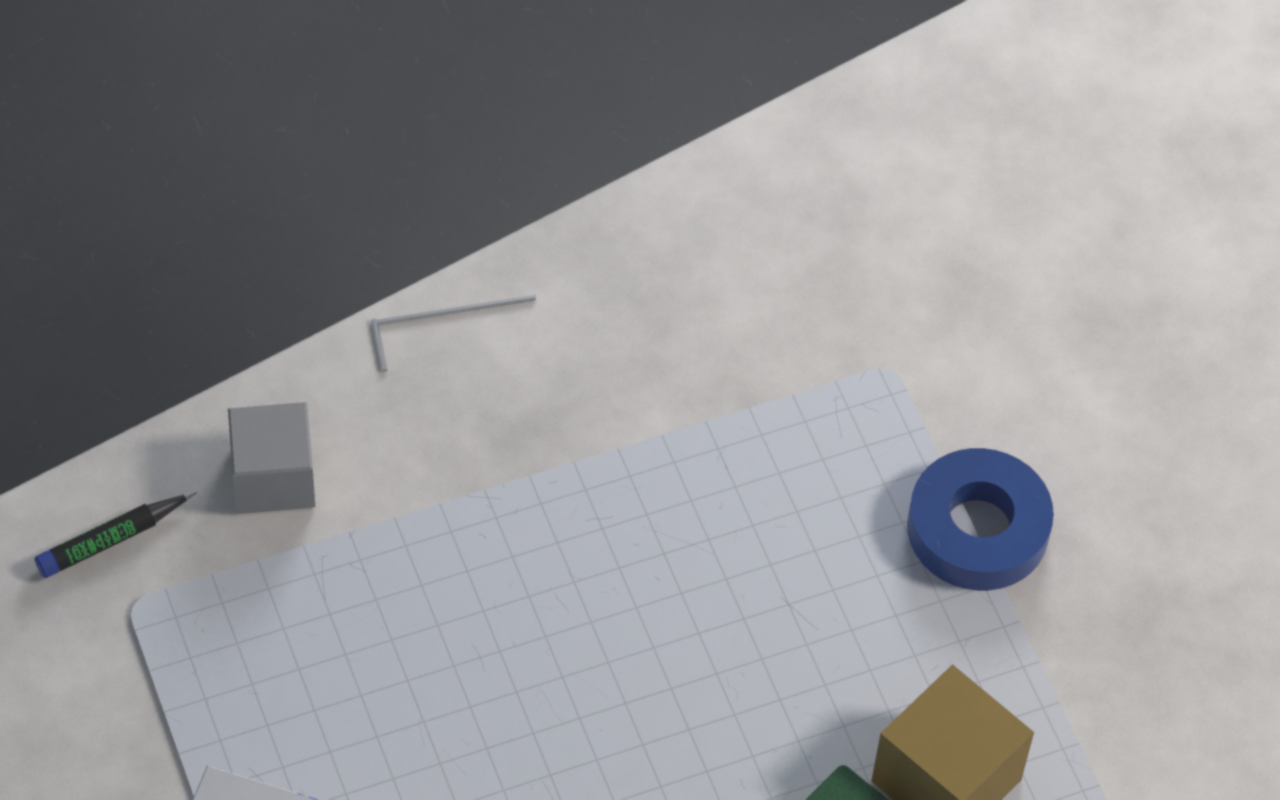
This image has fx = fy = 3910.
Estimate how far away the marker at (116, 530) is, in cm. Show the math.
Real size ≈ 8.7 cm
Edge pixels: (37, 568), (196, 492)
Apparent size = √((196 - 37)² + (568 - 492)²) = 176 px
Distance = focal length × real size / apparent size = 3910 × 8.7 / 176 = 193.3 cm
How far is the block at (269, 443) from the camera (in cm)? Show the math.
Real size ≈ 5.3 cm
Edge pixels: (267, 405), (275, 510)
Apparent size = √((275 - 267)² + (510 - 405)²) = 105 px
Distance = focal length × real size / apparent size = 3910 × 5.3 / 105 = 197.4 cm
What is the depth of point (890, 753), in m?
1.822
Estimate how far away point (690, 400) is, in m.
1.970
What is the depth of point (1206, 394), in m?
1.983
